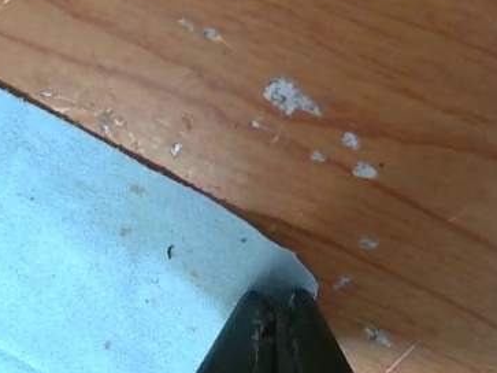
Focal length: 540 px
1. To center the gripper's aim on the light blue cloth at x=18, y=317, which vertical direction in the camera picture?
down
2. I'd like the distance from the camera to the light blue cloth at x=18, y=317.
10.8 centimeters
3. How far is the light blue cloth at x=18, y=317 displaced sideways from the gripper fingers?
5.3 centimeters left
